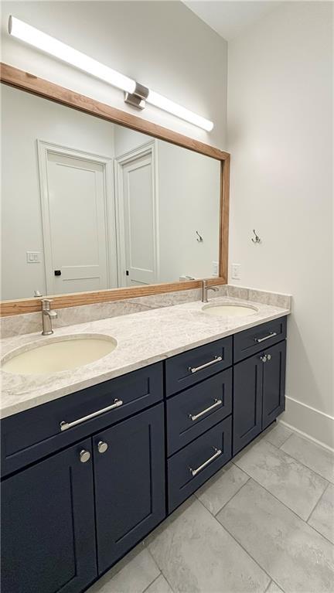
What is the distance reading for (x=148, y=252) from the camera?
1.70 metres

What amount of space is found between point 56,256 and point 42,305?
9.7 inches

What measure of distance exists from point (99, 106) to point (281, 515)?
211 cm

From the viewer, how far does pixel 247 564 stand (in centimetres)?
107

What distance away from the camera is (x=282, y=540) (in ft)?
3.77

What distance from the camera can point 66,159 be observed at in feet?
4.29

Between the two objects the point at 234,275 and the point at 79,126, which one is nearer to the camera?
the point at 79,126

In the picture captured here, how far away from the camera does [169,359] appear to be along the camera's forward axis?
108 cm

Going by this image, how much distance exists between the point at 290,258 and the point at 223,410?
1.02 metres

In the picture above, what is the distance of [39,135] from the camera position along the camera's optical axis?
3.98ft

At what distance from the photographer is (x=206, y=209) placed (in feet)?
6.51

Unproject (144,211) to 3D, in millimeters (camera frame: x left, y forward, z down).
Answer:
(134, 1668, -516)

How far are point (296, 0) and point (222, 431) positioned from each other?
7.85ft

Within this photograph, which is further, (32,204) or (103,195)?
(103,195)

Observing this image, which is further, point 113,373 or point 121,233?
point 121,233

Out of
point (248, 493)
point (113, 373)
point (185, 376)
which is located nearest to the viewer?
point (113, 373)

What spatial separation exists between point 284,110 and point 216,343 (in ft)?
4.86

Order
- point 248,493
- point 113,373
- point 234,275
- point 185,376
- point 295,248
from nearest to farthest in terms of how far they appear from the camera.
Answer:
point 113,373 → point 185,376 → point 248,493 → point 295,248 → point 234,275

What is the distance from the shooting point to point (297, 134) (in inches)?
63.8

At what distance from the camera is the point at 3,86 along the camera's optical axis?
109 centimetres

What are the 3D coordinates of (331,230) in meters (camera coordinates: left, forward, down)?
(-0.92, 1.53, -0.37)

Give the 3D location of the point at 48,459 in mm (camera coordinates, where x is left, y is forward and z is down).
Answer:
(338, 783, 465)

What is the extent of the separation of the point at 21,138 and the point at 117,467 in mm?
1353
